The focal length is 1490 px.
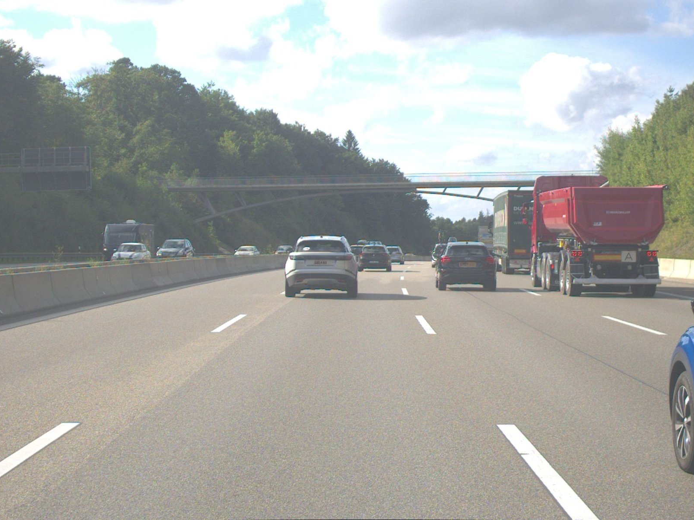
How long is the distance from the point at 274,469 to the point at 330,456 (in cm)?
72

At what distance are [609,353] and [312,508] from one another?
1238 centimetres

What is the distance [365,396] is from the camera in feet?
47.5

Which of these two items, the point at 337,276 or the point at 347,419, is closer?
the point at 347,419

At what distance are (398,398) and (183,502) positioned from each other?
593 centimetres

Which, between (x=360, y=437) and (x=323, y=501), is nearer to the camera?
(x=323, y=501)

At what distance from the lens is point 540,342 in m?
21.9

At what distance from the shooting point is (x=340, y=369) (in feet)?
57.4

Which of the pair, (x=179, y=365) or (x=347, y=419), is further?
(x=179, y=365)

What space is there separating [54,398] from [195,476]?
5.07 m

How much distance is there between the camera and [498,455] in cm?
1065

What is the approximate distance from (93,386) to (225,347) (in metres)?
5.42

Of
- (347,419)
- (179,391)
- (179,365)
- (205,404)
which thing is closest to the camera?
(347,419)

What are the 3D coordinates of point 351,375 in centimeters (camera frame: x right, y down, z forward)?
(6, 129, 1681)

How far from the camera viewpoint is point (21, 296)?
93.8 ft

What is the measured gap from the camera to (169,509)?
8.40 m

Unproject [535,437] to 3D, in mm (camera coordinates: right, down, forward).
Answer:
(1478, 1378, 11620)

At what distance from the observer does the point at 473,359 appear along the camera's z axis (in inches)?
752

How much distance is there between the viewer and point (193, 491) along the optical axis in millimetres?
9057

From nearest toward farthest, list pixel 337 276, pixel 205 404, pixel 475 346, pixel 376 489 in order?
pixel 376 489
pixel 205 404
pixel 475 346
pixel 337 276

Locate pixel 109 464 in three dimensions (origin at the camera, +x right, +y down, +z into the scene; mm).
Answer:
(-1597, 1365, 9999)

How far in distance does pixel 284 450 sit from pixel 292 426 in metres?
1.29

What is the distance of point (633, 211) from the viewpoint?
39013 millimetres
